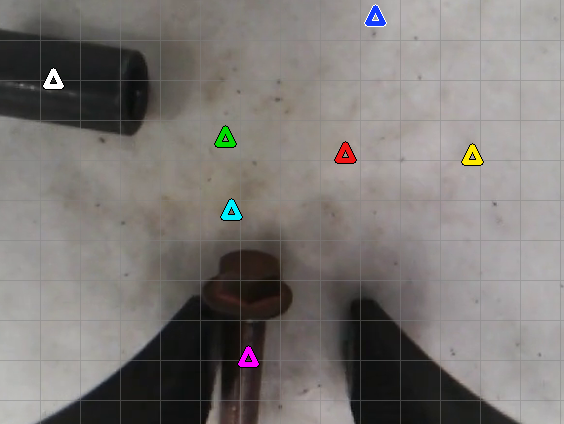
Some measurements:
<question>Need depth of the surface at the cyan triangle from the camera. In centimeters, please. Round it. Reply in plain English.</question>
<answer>About 12 cm.</answer>
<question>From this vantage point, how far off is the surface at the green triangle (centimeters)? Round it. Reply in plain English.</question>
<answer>11 cm or so.</answer>
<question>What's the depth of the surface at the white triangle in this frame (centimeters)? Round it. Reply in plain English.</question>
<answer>The depth is 10 cm.</answer>
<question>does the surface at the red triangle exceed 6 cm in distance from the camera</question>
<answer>yep</answer>
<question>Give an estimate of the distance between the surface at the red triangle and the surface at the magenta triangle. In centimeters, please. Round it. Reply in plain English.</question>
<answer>5 cm</answer>
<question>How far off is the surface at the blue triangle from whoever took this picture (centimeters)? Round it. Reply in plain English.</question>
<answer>The camera is 10 cm from the surface at the blue triangle.</answer>
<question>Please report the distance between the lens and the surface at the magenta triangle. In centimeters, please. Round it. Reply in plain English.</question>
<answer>Around 11 cm.</answer>
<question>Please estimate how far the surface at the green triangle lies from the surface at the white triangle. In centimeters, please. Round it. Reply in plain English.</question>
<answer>I get 4 cm.</answer>
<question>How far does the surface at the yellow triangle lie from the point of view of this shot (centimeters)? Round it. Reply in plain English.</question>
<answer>About 11 cm from the camera.</answer>
